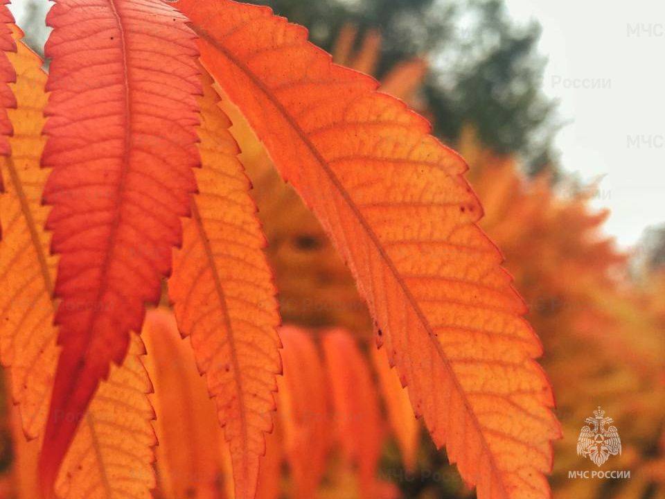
What is the distance between the camera and the yellow-orange leaflet at (397, 408) in inches? Roughly is fine. Write numbers in words. Seventeen inches
the spot at pixel (73, 143) further than 20 inches from cam Nope
Estimate the real-world distance between the spot at pixel (260, 323) and the yellow-orange leaflet at (397, 408). Use inches. Roughly is fine. Write numbers in words. Seven inches
Give me the depth of the spot at pixel (127, 114). Use inches. Roughly is fine. Write numbers in words. Nine inches
Camera-to-spot at pixel (258, 283) range in inches? Roughly is fine. Write numbers in words. Ten inches
Find the depth of the spot at pixel (260, 323). Use inches. Roughly is fine. Write numbers in words. Ten inches
